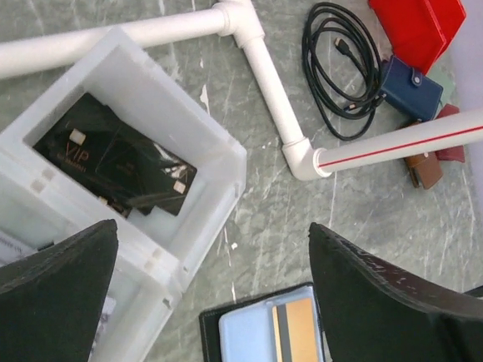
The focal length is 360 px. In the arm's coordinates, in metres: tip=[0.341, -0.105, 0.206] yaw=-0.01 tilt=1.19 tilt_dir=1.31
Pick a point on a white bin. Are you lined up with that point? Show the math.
White bin: pixel (5, 172)
Where the gripper would land if it went straight down: (126, 243)
Gap right in the picture ≈ -0.076 m
Gap up in the picture ≈ 0.037 m
Picture right, in the arm's axes = (cos(yaw), sin(yaw)) = (cos(-0.01), sin(-0.01)) = (1.000, -0.010)
Picture up, in the arm's axes = (-sin(yaw), cos(yaw)) = (0.010, 1.000)
Move = gap right * picture right + gap up * picture up = -0.076 * (1.000, -0.010) + 0.037 * (0.010, 1.000) = (-0.076, 0.038) m
Target = tip + move = (0.341, -0.105) + (-0.076, 0.038) = (0.265, -0.067) m
Distance to move = sqrt((-0.076)^2 + 0.038^2) = 0.085 m
Lined up (within 0.02 m)? 0.085 >= 0.02, so no
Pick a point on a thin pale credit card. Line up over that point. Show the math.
Thin pale credit card: pixel (292, 314)
Where the gripper would land if it went straight down: (126, 243)
Gap right in the picture ≈ 0.210 m
Gap up in the picture ≈ -0.063 m
Picture right, in the arm's axes = (cos(yaw), sin(yaw)) = (cos(-0.01), sin(-0.01)) = (1.000, -0.010)
Picture up, in the arm's axes = (-sin(yaw), cos(yaw)) = (0.010, 1.000)
Move = gap right * picture right + gap up * picture up = 0.210 * (1.000, -0.010) + (-0.063) * (0.010, 1.000) = (0.209, -0.065) m
Target = tip + move = (0.341, -0.105) + (0.209, -0.065) = (0.550, -0.170) m
Distance to move = sqrt(0.209^2 + (-0.065)^2) = 0.219 m
Lined up to begin with (within 0.02 m)? 0.219 >= 0.02, so no
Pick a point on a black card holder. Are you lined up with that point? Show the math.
Black card holder: pixel (208, 317)
Where the gripper would land if it went straight down: (126, 243)
Gap right in the picture ≈ 0.109 m
Gap up in the picture ≈ -0.062 m
Picture right, in the arm's axes = (cos(yaw), sin(yaw)) = (cos(-0.01), sin(-0.01)) = (1.000, -0.010)
Picture up, in the arm's axes = (-sin(yaw), cos(yaw)) = (0.010, 1.000)
Move = gap right * picture right + gap up * picture up = 0.109 * (1.000, -0.010) + (-0.062) * (0.010, 1.000) = (0.108, -0.063) m
Target = tip + move = (0.341, -0.105) + (0.108, -0.063) = (0.449, -0.168) m
Distance to move = sqrt(0.108^2 + (-0.063)^2) = 0.125 m
Lined up (within 0.02 m)? 0.125 >= 0.02, so no
